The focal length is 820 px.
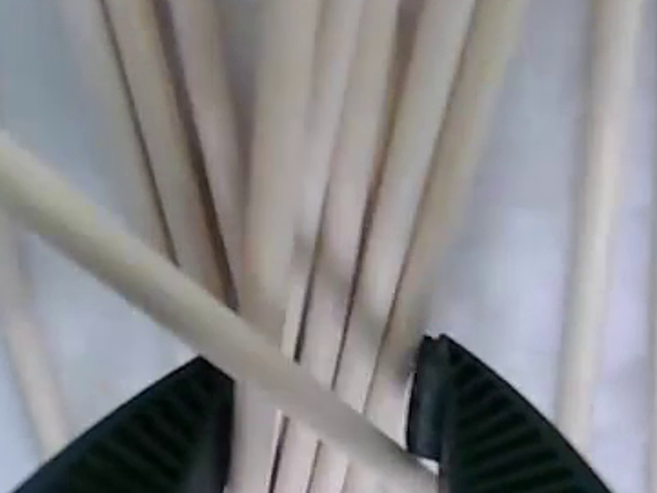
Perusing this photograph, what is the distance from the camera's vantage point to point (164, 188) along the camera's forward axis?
127 millimetres

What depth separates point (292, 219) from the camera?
119mm

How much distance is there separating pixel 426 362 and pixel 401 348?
0.034 feet

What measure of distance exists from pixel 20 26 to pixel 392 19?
0.172ft

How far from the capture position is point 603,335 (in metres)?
0.14

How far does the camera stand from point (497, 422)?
0.11 metres

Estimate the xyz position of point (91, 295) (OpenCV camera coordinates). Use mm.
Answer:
(-41, 9, 141)

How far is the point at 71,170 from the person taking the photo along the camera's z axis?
128 mm

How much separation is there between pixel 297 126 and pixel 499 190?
36mm

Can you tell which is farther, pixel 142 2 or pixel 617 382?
pixel 617 382

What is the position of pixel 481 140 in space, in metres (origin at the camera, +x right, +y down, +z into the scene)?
(0.022, -0.015, 0.119)

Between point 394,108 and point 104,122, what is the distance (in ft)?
0.14

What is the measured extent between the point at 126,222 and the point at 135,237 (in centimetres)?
1.3

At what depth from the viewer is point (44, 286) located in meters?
0.14

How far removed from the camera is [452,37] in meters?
0.11

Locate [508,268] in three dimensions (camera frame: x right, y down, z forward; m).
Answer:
(0.029, 0.004, 0.137)

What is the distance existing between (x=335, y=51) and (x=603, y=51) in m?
0.04

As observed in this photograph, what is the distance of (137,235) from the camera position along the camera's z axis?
13.2 centimetres

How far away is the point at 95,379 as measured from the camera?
6.00 inches

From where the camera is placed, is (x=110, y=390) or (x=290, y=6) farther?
(x=110, y=390)
